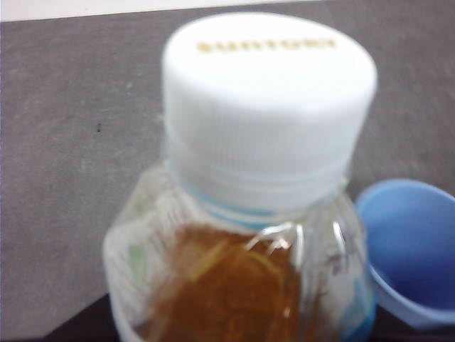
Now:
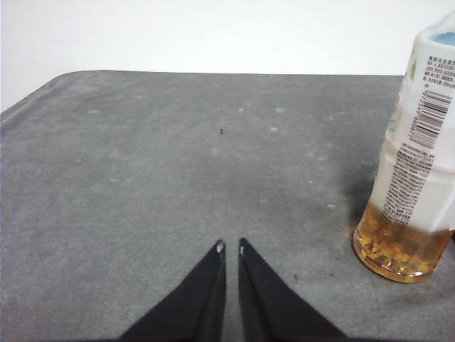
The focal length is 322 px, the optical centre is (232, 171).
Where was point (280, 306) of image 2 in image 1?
on the gripper
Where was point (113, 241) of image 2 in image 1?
out of view
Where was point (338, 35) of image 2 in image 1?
out of view
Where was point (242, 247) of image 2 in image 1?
on the gripper
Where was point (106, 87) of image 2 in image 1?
out of view
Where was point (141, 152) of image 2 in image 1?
[7, 176]
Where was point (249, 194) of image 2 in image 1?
hidden
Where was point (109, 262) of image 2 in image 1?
out of view
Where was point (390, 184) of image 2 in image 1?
hidden
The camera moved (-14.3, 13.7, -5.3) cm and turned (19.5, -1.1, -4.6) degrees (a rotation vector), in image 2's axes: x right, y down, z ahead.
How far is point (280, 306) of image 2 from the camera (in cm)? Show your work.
In image 1: it moves with the camera, so can't triangulate
Depth by eye ~ 7.7 cm
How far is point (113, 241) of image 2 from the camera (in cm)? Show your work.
In image 1: out of view, so can't triangulate
Depth by eye ~ 28.8 cm
